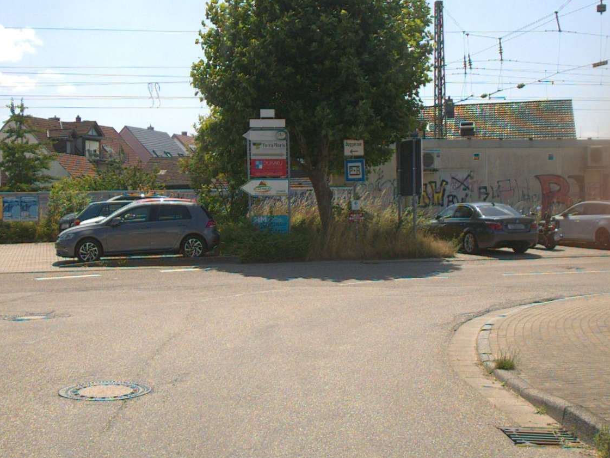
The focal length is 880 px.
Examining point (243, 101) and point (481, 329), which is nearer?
point (481, 329)

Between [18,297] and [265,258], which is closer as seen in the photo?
[18,297]

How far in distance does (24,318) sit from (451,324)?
6.20m

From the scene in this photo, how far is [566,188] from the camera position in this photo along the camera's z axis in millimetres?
33764

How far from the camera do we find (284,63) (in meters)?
24.1

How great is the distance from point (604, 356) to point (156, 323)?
573cm

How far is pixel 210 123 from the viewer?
27709mm

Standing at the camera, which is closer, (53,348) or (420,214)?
(53,348)

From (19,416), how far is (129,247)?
15764mm

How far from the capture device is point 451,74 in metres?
47.7

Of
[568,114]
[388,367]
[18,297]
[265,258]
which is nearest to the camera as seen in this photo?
[388,367]

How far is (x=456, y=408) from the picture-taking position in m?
7.00

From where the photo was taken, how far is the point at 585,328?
36.5 ft

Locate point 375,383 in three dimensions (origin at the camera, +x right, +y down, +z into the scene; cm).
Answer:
(63, 132, 796)

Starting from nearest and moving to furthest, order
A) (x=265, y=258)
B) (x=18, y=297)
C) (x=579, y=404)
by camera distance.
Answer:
(x=579, y=404), (x=18, y=297), (x=265, y=258)

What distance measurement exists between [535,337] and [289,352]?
2966 millimetres

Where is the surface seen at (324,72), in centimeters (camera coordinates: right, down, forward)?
(52, -412, 2424)

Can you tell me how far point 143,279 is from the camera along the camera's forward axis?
19037 millimetres

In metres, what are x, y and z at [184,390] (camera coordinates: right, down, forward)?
(-1.03, 1.31, 7.47)

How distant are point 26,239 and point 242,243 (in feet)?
36.4

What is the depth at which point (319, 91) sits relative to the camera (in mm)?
27234

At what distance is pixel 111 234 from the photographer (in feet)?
71.7

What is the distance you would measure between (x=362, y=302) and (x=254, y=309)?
85.6 inches
